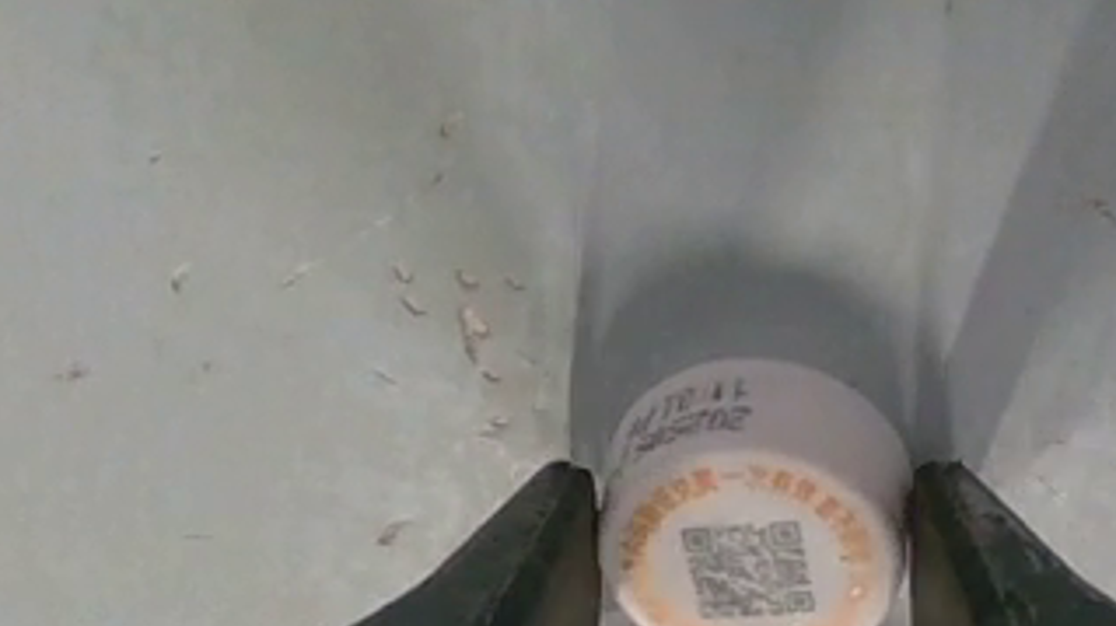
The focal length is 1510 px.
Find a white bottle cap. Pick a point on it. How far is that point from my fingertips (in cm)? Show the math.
Where the fingertips would meet: at (749, 501), depth ≈ 14.9 cm
White bottle cap: at (760, 459), depth ≈ 13.2 cm
Ahead = object depth - fingertip depth = 13.2 - 14.9 = -1.7 cm
Right of the fingertips ≈ 0.1 cm
Down from the fingertips ≈ -0.6 cm
Total distance = √(ahead² + right² + down²) = √((-1.7)² + 0.1² + (-0.6)²) = 1.8 cm
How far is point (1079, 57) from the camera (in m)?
0.125
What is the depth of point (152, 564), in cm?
16.6
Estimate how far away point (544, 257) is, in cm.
14.0
